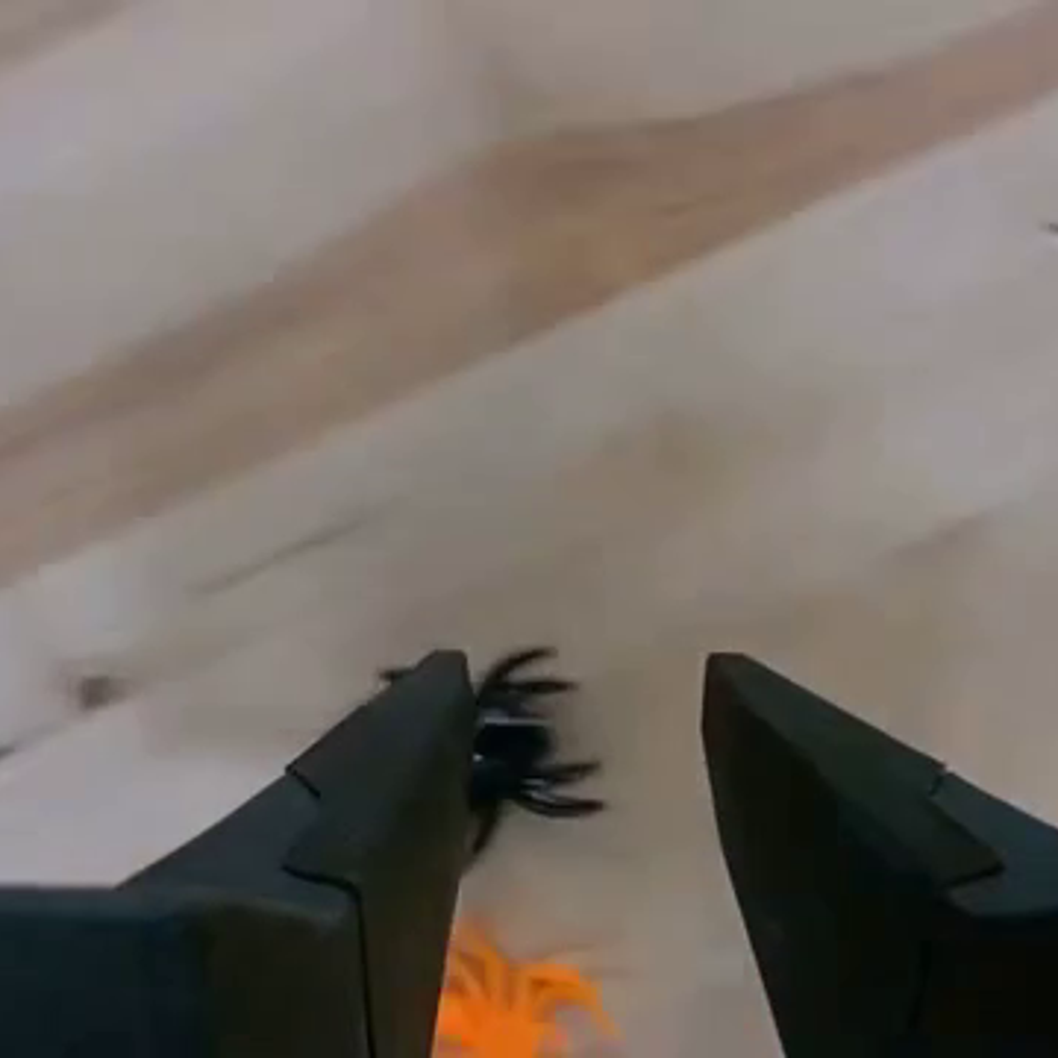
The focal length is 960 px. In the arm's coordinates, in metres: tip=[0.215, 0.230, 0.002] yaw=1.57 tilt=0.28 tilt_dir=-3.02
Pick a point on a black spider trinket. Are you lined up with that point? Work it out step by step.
Black spider trinket: pixel (504, 739)
Spot straight below the gripper: (598, 681)
Offset right in the picture ≈ -0.012 m
Offset up in the picture ≈ -0.008 m
Picture right, in the arm's axes = (cos(yaw), sin(yaw)) = (cos(1.57), sin(1.57)) = (0.001, 1.000)
Picture up, in the arm's axes = (-sin(yaw), cos(yaw)) = (-1.000, 0.001)
Move = offset right · picture right + offset up · picture up = -0.012 · (0.001, 1.000) + (-0.008) · (-1.000, 0.001) = (0.008, -0.012) m
Goal = tip + move = (0.215, 0.230) + (0.008, -0.012) = (0.223, 0.218) m
Distance to move = √(0.008² + (-0.012)²) = 0.014 m
Lined up (within 0.02 m)? 0.014 < 0.02, so yes
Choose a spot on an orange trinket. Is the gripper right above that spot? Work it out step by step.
Orange trinket: pixel (509, 994)
Spot straight below the gripper: (598, 681)
Offset right in the picture ≈ -0.011 m
Offset up in the picture ≈ -0.043 m
Picture right, in the arm's axes = (cos(yaw), sin(yaw)) = (cos(1.57), sin(1.57)) = (0.001, 1.000)
Picture up, in the arm's axes = (-sin(yaw), cos(yaw)) = (-1.000, 0.001)
Move = offset right · picture right + offset up · picture up = -0.011 · (0.001, 1.000) + (-0.043) · (-1.000, 0.001) = (0.043, -0.011) m
Goal = tip + move = (0.215, 0.230) + (0.043, -0.011) = (0.258, 0.219) m
Distance to move = √(0.043² + (-0.011)²) = 0.044 m
Lined up (within 0.02 m)? 0.044 ≥ 0.02, so no
